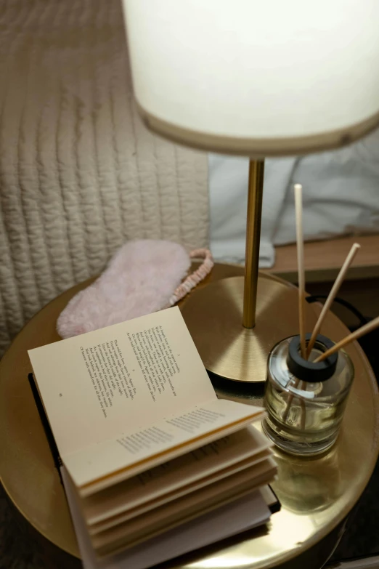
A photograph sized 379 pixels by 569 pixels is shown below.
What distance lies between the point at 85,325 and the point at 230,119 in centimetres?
41

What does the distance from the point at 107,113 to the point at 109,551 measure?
684 mm

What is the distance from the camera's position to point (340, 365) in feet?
1.72

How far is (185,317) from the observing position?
686 mm

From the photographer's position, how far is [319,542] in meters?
0.50

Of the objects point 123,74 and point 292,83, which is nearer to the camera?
point 292,83

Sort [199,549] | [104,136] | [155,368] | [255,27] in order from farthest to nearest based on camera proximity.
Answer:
[104,136] → [155,368] → [199,549] → [255,27]

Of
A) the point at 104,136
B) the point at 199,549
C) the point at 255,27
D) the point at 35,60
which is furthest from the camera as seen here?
the point at 35,60

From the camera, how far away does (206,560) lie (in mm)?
476

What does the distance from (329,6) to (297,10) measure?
22 millimetres

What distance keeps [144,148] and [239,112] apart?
0.52 metres

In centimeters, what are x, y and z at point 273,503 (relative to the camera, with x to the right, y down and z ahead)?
(8, 21, 49)

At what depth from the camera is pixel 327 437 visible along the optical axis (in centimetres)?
54

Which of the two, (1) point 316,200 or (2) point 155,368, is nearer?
(2) point 155,368

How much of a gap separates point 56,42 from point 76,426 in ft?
2.82

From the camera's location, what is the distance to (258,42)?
331 mm

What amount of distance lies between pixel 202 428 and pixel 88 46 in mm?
896

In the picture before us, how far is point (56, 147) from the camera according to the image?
33.1 inches

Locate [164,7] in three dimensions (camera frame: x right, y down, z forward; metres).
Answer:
(-0.02, -0.18, 0.35)

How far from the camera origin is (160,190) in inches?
34.9

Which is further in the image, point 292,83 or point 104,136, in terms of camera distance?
point 104,136

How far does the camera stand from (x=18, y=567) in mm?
870

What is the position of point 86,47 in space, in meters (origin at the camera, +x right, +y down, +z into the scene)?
(-0.21, -0.49, 1.07)
